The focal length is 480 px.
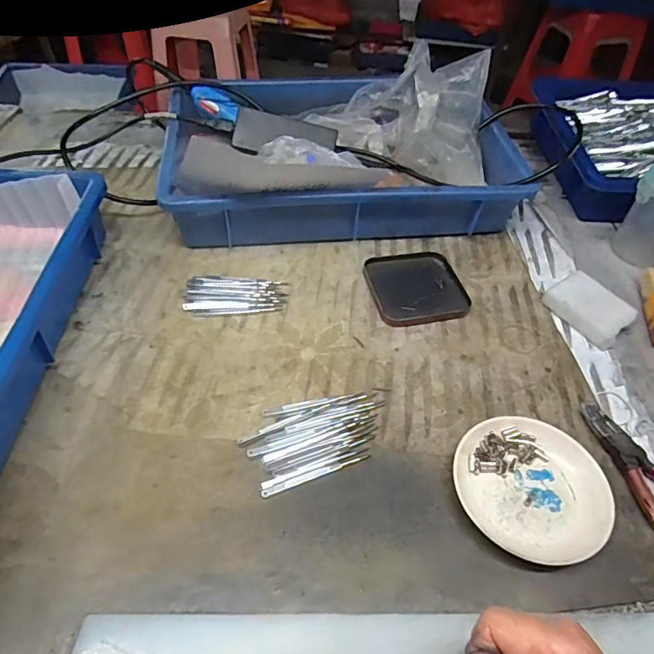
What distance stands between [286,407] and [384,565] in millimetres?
153

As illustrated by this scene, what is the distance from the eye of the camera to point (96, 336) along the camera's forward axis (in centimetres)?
47.9

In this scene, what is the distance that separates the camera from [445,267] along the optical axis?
568 mm

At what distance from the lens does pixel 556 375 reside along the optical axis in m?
0.478

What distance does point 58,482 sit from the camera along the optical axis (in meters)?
0.381

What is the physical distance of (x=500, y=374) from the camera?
0.475 m

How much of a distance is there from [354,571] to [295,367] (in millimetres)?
189

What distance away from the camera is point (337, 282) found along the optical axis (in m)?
0.549

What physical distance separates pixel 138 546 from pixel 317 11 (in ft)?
7.708

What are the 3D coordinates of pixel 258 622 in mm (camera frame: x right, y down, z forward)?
(-46, 197, 323)

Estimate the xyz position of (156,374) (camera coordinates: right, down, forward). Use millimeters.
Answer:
(-160, 45, 455)

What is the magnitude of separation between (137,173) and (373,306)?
0.379 metres

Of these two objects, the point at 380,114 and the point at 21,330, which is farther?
the point at 380,114

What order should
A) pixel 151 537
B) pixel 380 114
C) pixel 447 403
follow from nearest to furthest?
pixel 151 537, pixel 447 403, pixel 380 114

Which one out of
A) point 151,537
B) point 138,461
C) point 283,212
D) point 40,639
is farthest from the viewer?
point 283,212

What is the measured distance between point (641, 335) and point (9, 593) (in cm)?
61.1

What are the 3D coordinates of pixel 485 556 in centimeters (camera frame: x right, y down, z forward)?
(11.8, 17.0, 35.9)

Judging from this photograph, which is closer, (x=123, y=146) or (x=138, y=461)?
(x=138, y=461)

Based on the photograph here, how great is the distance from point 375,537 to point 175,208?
371mm

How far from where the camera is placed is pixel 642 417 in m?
0.448

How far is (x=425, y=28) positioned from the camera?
6.818ft

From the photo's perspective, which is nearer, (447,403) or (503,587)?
(503,587)

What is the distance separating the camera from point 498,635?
0.245 meters
